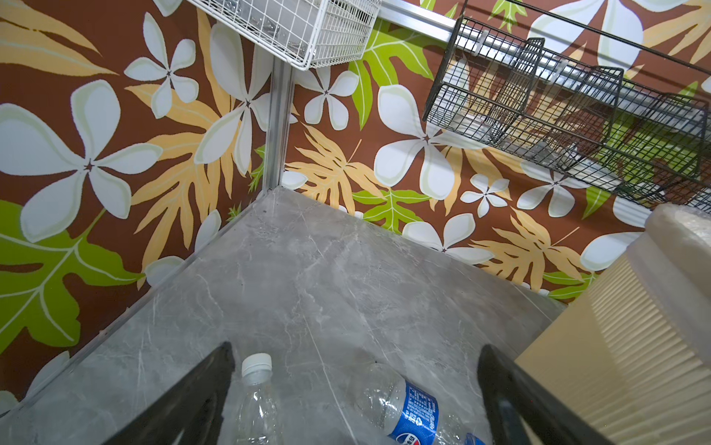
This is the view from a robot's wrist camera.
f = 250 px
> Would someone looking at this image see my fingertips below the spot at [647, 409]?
Nope.
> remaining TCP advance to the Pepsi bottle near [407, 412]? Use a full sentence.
For the fingertips to be even with the Pepsi bottle near [407, 412], the arm must advance 9 centimetres.
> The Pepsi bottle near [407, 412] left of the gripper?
nope
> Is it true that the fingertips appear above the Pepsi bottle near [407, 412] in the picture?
Yep.
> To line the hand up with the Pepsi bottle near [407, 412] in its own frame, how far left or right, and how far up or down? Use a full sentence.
The in-plane displacement from the gripper axis to the Pepsi bottle near [407, 412] amounts to 6 centimetres right and 21 centimetres down.
